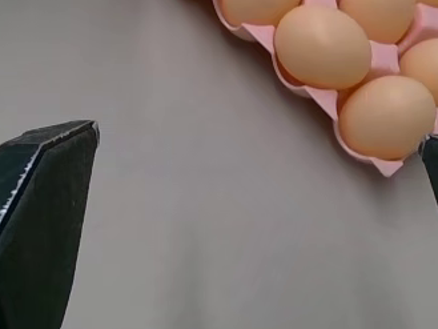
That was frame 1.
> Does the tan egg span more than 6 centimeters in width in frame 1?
No
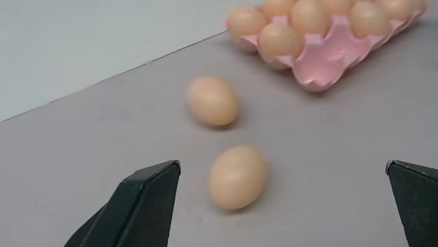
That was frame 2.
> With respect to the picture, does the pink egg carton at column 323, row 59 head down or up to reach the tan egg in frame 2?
up
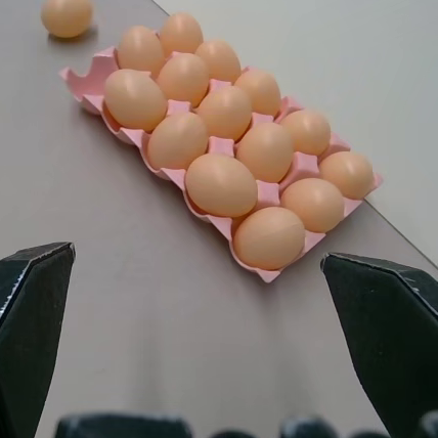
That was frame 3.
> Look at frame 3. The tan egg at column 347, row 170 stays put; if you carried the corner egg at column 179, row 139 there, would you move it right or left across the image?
right
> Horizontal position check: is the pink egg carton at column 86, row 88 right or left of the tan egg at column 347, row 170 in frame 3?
left
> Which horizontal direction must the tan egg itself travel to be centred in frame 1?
left
